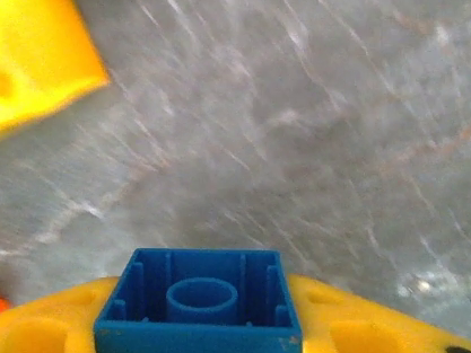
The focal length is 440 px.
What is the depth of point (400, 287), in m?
0.114
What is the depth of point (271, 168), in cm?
12.0
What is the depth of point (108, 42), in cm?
12.8
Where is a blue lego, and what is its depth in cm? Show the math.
Pixel: (197, 329)
Edges: (94, 328), (299, 328)
Size in the image = 299 - 94 = 205 px
True size: about 3.1 cm
Depth = focal length * true size / size in the image = 440 * 3.1 / 205 = 6.7 cm
